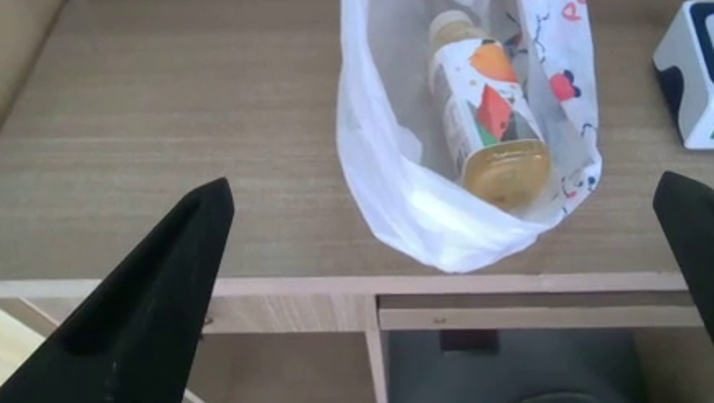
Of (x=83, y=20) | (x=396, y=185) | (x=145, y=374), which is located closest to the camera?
(x=145, y=374)

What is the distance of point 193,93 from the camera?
0.504 meters

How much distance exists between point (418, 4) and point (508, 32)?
9.7 cm

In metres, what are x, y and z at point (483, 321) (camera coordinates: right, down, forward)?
(0.118, 0.112, 0.501)

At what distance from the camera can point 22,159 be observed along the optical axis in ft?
1.541

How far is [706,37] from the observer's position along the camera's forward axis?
425 millimetres

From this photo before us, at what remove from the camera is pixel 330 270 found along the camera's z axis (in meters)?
0.395

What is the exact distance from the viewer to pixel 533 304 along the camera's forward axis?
471 millimetres

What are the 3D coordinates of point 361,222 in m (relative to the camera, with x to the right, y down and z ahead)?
(0.004, 0.017, 0.417)

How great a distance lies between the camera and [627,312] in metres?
0.476

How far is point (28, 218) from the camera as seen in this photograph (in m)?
0.436

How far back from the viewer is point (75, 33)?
1.835 feet

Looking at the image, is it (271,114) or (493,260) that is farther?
(271,114)

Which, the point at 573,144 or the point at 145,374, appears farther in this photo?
the point at 573,144

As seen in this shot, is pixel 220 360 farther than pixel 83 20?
Yes

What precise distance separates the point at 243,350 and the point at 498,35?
0.710m

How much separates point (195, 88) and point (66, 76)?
4.87 inches

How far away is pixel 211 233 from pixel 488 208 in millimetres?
222

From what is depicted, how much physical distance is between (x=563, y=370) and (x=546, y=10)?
0.815m

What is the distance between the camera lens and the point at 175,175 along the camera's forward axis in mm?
452

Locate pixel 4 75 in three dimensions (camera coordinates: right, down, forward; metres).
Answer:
(-0.319, -0.114, 0.514)

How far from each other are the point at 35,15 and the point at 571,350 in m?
1.019

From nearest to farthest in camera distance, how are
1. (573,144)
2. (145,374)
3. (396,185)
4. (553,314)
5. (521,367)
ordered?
(145,374), (396,185), (573,144), (553,314), (521,367)
